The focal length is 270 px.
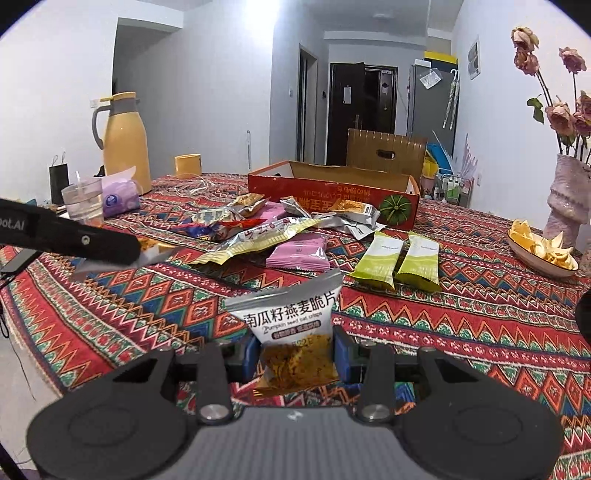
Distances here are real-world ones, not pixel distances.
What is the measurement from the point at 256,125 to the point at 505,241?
9.482 feet

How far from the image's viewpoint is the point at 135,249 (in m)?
0.136

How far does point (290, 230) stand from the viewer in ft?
1.203

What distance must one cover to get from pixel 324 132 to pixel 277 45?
2.208 m

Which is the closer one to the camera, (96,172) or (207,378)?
(207,378)

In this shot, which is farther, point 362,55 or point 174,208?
point 362,55

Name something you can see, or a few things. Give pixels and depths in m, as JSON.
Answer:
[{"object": "tissue pack", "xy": [120, 192], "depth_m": 0.517}, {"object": "matching oat crisp packet", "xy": [292, 332], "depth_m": 0.122}, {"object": "plastic cup", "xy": [83, 201], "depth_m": 0.377}, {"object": "yellow thermos", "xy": [124, 144], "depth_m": 0.585}]

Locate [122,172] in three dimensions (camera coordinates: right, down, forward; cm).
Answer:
(-40.1, -21.5, 51.0)

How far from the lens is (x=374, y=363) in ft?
0.266

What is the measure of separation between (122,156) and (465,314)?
0.827 meters

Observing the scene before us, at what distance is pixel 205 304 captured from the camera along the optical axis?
0.274m

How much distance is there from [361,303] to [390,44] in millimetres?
5117

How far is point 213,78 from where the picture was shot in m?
2.611

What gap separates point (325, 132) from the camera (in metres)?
4.486

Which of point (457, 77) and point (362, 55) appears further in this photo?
point (362, 55)

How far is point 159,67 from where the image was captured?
2723mm

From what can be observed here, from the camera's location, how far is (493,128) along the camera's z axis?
1.268 meters

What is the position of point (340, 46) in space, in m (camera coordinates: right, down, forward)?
(0.761, -3.878, 3.637)
